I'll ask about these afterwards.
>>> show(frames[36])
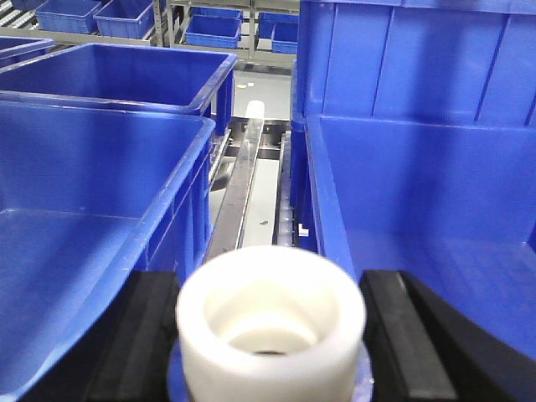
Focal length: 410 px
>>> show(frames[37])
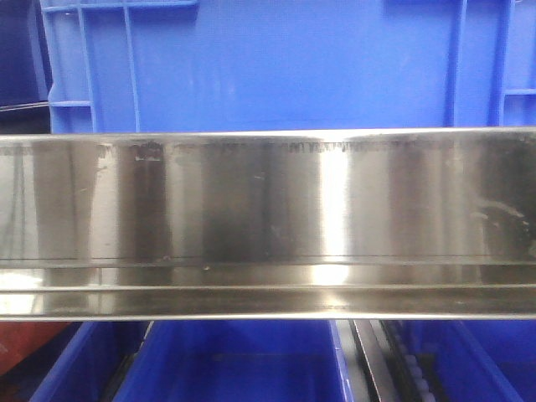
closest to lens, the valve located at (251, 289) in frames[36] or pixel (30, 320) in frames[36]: The valve located at (251, 289) in frames[36].
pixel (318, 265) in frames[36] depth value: 11 centimetres.
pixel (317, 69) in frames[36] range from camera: 52 centimetres.
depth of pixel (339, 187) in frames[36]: 56 centimetres.
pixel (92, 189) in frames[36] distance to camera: 58 centimetres.
